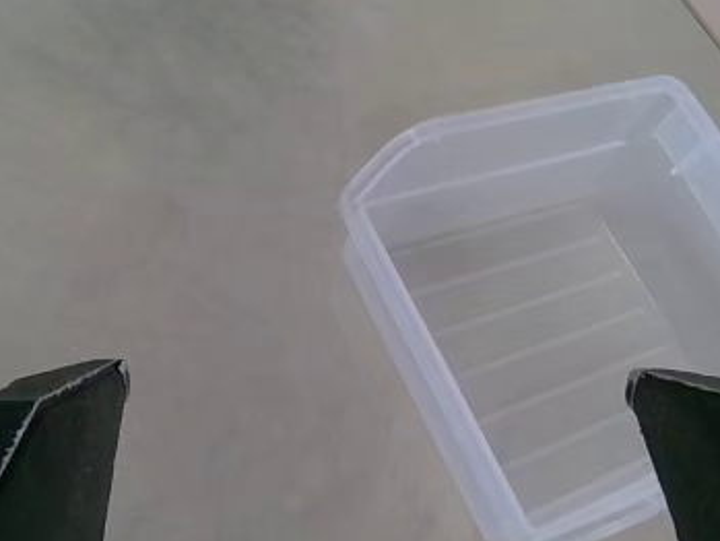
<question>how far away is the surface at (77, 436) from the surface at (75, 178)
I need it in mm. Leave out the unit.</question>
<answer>161</answer>
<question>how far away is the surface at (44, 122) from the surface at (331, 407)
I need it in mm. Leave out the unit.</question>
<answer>119</answer>
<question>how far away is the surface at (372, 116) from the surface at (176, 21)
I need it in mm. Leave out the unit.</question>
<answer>74</answer>
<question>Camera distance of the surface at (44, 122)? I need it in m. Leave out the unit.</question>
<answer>0.237</answer>
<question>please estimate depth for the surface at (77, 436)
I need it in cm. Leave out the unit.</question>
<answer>8.5</answer>
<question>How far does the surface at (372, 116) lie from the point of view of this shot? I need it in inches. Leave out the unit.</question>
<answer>11.3</answer>
